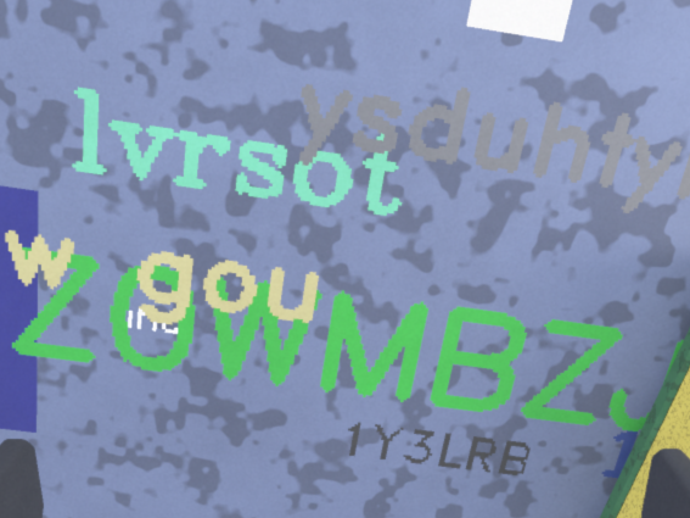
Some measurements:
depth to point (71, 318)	7.2 inches.
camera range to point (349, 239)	6.9 inches.
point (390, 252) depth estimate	7.0 inches.
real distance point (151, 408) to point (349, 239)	2.6 inches.
